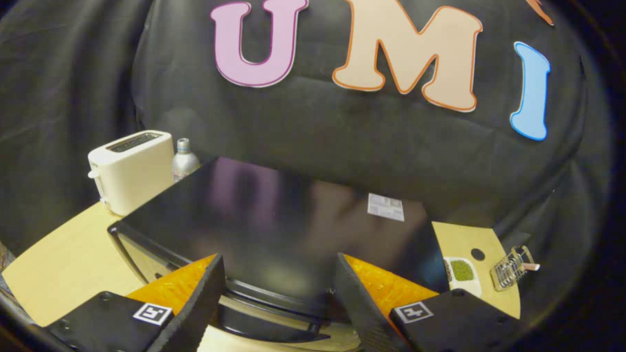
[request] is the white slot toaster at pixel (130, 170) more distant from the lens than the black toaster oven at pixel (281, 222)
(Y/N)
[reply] Y.
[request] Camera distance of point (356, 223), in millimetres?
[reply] Roughly 238 millimetres.
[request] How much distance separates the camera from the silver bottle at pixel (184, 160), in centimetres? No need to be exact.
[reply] Roughly 40 centimetres.
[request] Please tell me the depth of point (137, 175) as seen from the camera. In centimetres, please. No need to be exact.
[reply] Roughly 39 centimetres.
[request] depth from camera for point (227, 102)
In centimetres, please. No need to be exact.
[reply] Roughly 61 centimetres.
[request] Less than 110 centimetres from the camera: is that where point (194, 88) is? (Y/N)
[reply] Y.
